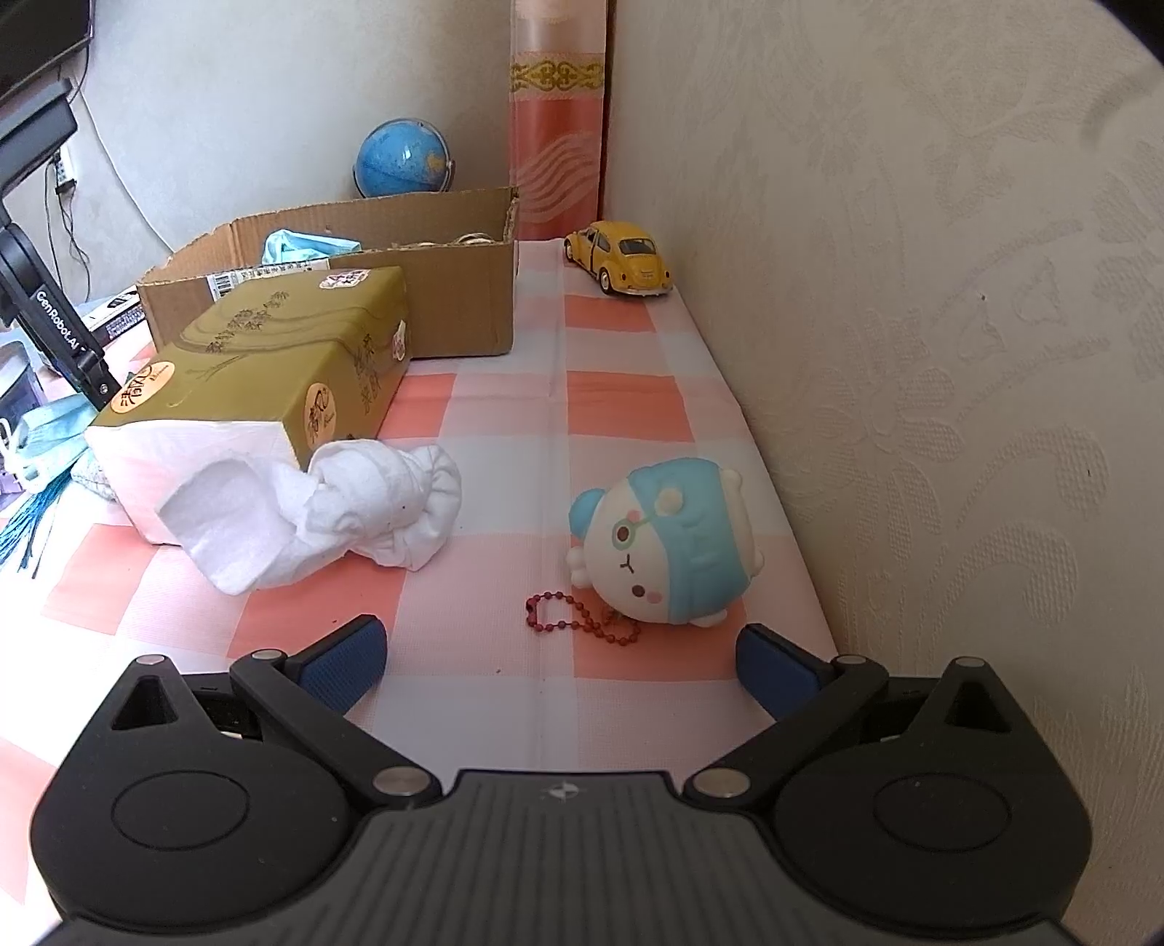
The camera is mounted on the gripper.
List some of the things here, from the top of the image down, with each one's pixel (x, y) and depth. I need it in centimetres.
blue globe: [401, 156], 86.9 cm
brown cardboard box: [455, 251], 23.7 cm
yellow toy car: [623, 257], 34.3 cm
brown cardboard box: [282, 368], 15.7 cm
white cloth: [246, 524], 12.5 cm
blue and white toy: [671, 541], 13.4 cm

